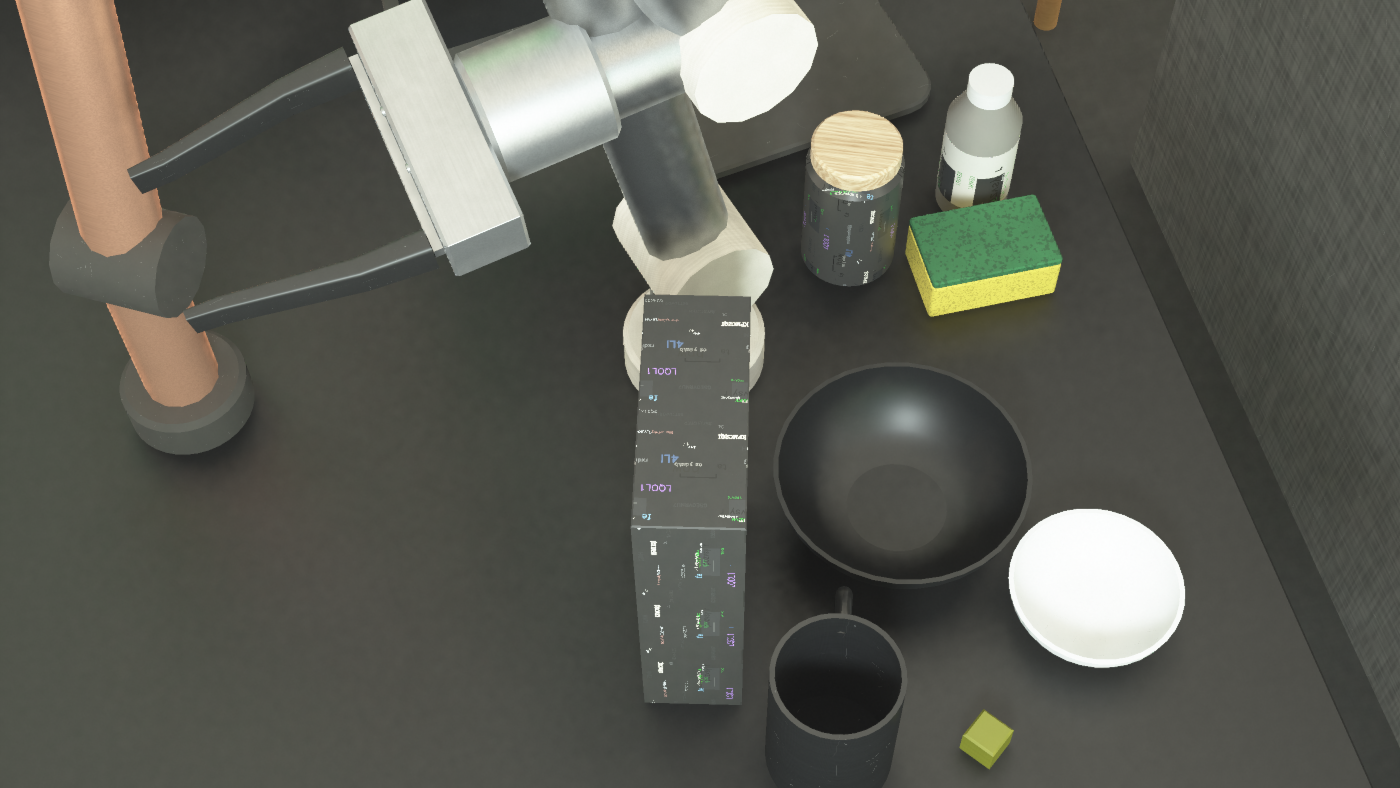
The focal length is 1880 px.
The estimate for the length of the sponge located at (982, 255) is 10 cm.
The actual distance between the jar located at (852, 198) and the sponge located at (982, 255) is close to 11 cm.
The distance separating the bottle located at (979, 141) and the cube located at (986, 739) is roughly 41 cm.
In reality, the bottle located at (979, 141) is 5 cm wide.
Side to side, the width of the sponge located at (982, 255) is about 7 cm.
